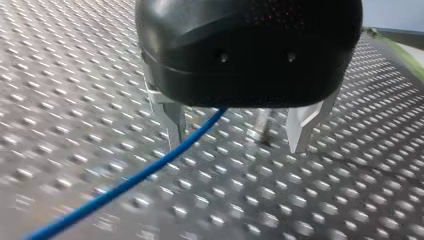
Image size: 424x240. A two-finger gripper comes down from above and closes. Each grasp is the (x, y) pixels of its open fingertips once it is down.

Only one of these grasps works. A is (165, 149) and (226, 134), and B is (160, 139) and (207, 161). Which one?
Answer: B

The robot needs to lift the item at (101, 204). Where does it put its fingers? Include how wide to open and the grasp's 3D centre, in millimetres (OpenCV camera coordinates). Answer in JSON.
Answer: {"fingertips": [[150, 139], [205, 176]], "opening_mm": 44, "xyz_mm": [-24, 17, 186]}

